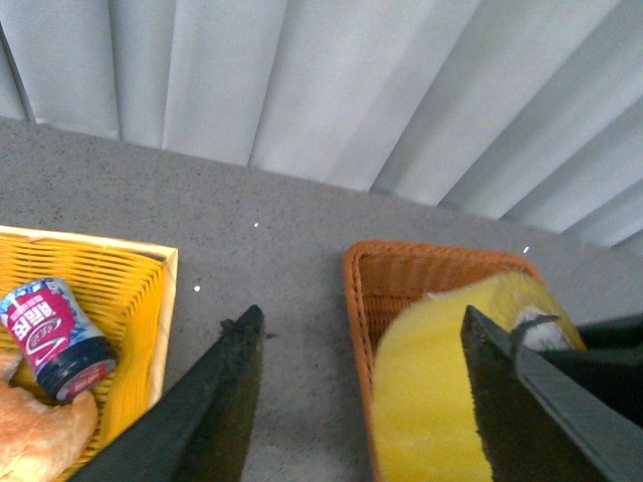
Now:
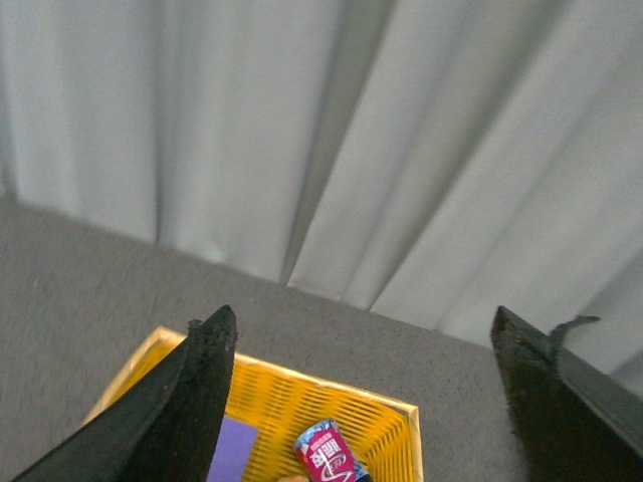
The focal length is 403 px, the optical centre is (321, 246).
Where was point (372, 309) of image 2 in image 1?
[163, 146]
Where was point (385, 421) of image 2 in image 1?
[140, 272]
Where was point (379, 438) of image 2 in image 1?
[137, 293]
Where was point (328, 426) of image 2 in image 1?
[38, 287]
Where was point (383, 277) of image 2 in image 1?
[157, 98]
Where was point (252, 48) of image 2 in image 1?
out of view
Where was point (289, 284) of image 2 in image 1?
[38, 121]
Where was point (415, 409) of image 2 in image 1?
[174, 252]
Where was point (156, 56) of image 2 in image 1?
out of view
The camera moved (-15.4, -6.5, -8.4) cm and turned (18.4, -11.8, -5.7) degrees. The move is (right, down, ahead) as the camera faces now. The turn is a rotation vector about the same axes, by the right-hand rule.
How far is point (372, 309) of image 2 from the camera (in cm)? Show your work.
In image 1: (163, 146)
Lens distortion: small
Without the rotation = (163, 146) rotated by (-18.4, 11.8, 5.7) degrees = (260, 270)
Disparity in x = 260 - 372 = -112 px
Pixels from centre = 260 - 321 = -61 px
Depth = (focal length * move right - pixels from centre * move ahead) / disparity = (403 * (-15.4) - (-61) * (-8.4)) / (-112) = (-6206.2 - 512.4) / (-112) = -6718.6 / (-112) = 60.0 cm
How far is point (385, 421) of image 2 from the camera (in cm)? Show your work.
In image 1: (140, 272)
Lens distortion: small
Without the rotation = (140, 272) rotated by (-18.4, 11.8, 5.7) degrees = (216, 388)
Disparity in x = 216 - 385 = -169 px
Pixels from centre = 216 - 321 = -105 px
Depth = (focal length * move right - pixels from centre * move ahead) / disparity = (403 * (-15.4) - (-105) * (-8.4)) / (-169) = (-6206.2 - 882) / (-169) = -7088.2 / (-169) = 41.9 cm
